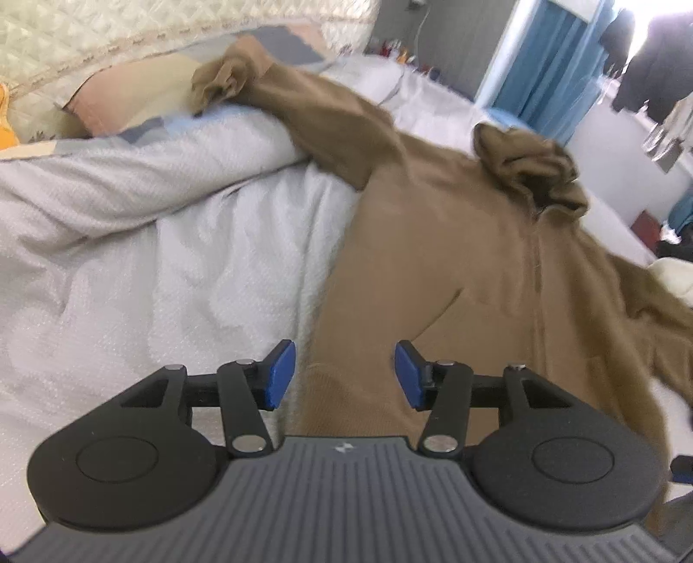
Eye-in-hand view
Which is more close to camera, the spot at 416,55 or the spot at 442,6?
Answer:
the spot at 442,6
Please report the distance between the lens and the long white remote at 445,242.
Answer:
This photo doesn't show any long white remote.
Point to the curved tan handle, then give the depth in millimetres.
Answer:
I'd need a view that shows the curved tan handle, and this one doesn't.
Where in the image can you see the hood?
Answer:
528,169
